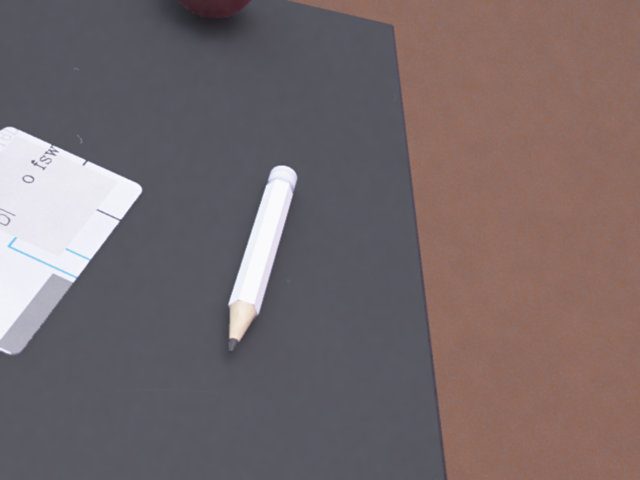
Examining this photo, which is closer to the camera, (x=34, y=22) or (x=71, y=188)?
(x=71, y=188)

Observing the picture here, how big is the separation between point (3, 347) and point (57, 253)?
0.041 m

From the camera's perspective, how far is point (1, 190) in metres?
0.344

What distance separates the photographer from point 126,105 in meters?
0.392

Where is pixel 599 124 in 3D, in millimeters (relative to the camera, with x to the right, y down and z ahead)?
(511, -211, 1889)

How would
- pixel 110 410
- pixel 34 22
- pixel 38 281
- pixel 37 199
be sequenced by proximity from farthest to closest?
pixel 34 22, pixel 37 199, pixel 38 281, pixel 110 410

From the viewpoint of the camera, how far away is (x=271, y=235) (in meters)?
0.352

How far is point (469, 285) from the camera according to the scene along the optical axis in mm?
1500

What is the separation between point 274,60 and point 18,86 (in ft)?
0.359

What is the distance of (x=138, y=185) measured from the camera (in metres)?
0.363

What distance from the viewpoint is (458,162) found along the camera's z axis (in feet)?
5.557

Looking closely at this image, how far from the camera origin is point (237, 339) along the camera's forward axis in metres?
0.321

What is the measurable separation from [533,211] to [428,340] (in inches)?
52.95

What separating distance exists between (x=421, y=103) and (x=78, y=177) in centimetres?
146.0

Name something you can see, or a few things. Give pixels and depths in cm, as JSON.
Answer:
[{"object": "card", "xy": [49, 228], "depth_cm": 33.8}]

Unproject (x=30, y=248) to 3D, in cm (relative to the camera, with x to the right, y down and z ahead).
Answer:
(-9.3, 0.3, 33.1)

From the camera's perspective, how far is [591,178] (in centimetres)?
176.6

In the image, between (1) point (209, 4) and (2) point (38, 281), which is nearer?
(2) point (38, 281)
